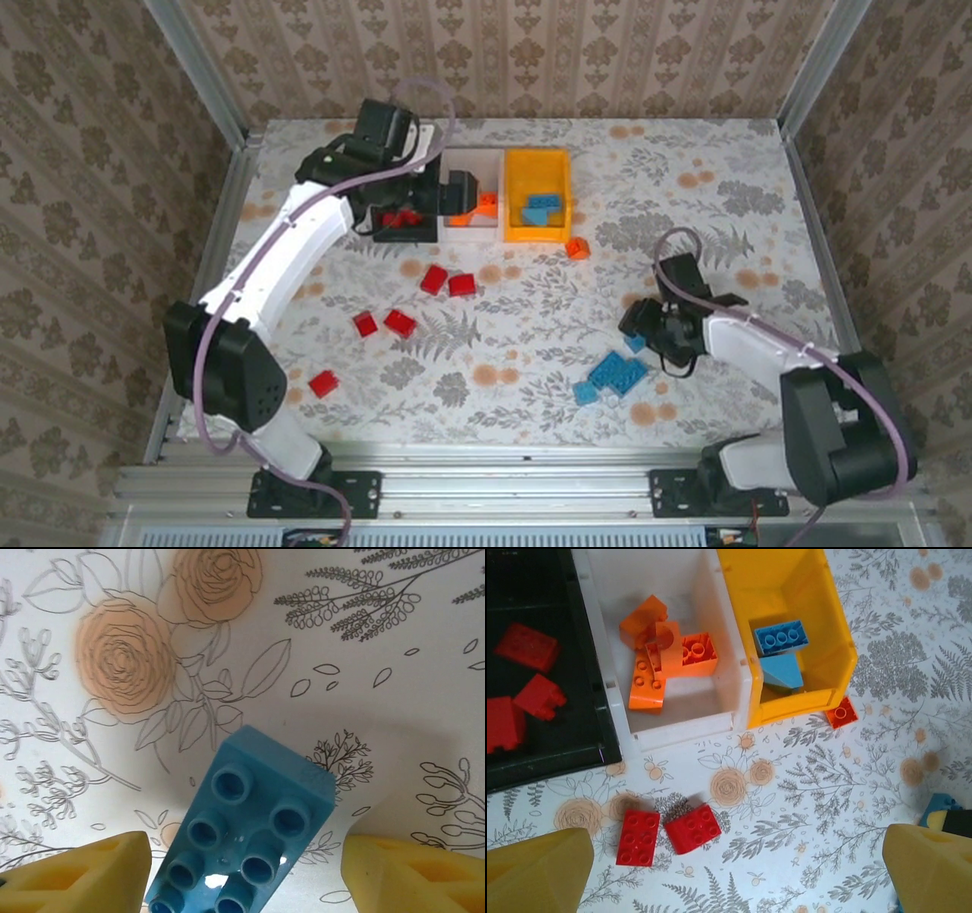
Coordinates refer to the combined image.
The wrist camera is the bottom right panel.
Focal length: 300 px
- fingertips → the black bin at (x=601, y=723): 6.8 inches.
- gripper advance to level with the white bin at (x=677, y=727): 6.8 inches.
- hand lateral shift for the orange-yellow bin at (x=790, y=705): Right by 2.3 inches.
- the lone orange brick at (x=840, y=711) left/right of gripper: Right.
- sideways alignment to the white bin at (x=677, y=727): Left by 2.0 inches.
